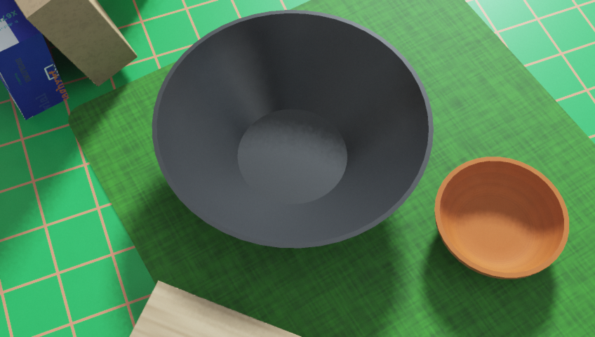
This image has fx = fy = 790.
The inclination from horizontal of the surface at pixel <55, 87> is 90°.
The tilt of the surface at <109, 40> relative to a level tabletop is 90°.
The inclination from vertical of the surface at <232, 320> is 90°.
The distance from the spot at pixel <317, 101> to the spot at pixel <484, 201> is 12.7 centimeters.
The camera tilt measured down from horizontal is 61°.
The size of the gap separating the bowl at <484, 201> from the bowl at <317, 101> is 2.4 centimeters.
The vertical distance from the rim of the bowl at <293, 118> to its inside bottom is 4.3 centimeters.
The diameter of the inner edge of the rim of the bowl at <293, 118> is 16.3 centimeters.
